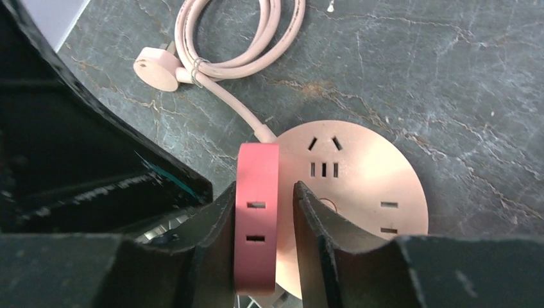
I'd like the distance from the camera to the spot at (110, 68). (in cm) Number only. 28.3
How far from the camera would you say the spot at (81, 42) is? (in cm) Number only. 30.9
What's the as-the-crow-flies distance from the spot at (459, 147) to the spot at (81, 42)? (in cm) Number only. 37.3
Is it more than 19 cm from the camera to the spot at (60, 147)? no
Relative to the camera, is the spot at (299, 192) farther off than the spot at (459, 147)? no
Okay, the spot at (131, 144) versus the spot at (412, 138): which one's closer to the camera? spot at (131, 144)
